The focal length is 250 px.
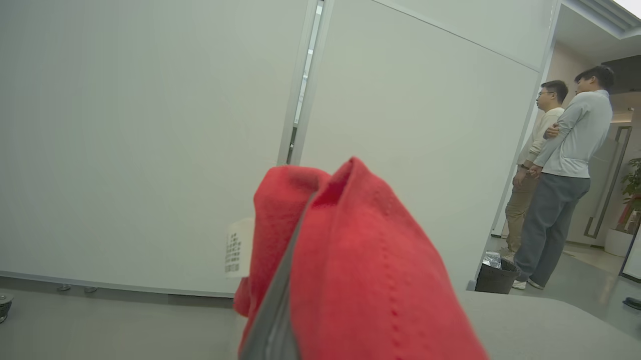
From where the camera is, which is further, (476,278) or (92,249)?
(476,278)

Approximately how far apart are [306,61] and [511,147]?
1015mm

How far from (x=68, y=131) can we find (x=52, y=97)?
0.11 metres

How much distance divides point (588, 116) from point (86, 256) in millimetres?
2815

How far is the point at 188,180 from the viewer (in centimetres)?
84.6

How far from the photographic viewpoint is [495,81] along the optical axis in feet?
3.44

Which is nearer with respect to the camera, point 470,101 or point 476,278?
point 470,101

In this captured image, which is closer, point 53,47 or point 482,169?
point 53,47

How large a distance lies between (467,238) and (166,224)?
128.6cm

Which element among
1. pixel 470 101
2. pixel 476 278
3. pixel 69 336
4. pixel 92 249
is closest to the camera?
pixel 69 336

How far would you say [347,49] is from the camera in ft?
2.92

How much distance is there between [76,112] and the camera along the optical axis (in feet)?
2.41

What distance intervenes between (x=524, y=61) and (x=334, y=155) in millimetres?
983

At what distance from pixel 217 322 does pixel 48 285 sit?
0.64 m

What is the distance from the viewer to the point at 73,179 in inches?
30.14

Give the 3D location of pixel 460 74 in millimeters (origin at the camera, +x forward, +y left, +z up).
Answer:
(1007, -589, 443)

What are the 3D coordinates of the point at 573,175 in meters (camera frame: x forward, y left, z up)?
(1.642, -1.782, 0.033)

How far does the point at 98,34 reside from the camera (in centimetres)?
71.2

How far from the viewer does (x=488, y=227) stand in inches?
46.15

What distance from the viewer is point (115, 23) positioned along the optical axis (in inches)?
28.24

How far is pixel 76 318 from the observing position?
2.413 ft

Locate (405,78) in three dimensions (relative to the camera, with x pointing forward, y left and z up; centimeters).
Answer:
(95.8, -33.8, 40.1)

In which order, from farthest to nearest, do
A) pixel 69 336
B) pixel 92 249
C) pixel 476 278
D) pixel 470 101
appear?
pixel 476 278
pixel 470 101
pixel 92 249
pixel 69 336
